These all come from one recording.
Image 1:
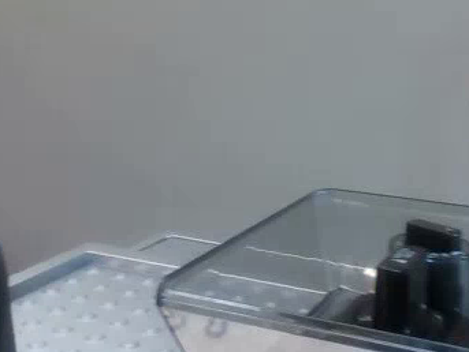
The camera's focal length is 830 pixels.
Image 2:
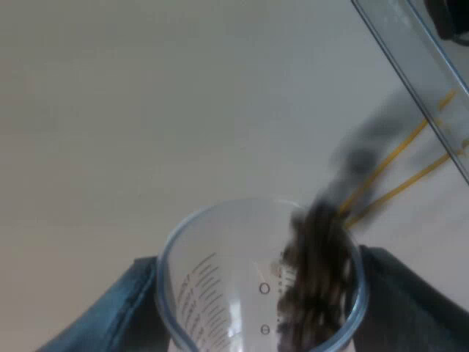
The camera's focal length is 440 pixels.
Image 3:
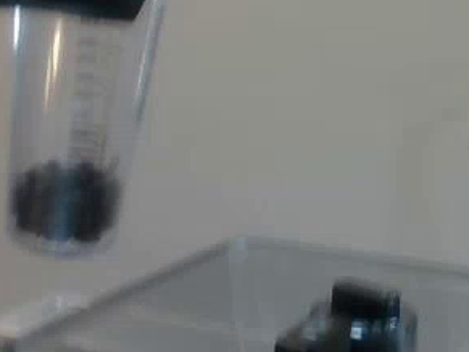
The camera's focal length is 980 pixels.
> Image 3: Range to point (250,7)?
1121 mm
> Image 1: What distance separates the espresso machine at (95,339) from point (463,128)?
763 mm
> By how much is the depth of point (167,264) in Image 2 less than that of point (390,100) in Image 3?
944 mm
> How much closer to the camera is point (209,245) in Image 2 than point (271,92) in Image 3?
987 mm
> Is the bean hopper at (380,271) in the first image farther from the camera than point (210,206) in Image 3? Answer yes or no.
no
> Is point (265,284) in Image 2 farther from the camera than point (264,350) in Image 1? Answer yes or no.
no
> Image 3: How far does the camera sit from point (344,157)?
1092 mm
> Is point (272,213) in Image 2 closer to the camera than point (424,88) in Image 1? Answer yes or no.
yes
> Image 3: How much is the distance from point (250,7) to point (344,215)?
257 mm
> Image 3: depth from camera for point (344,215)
1101 mm
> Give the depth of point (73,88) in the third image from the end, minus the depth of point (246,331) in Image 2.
1239 mm
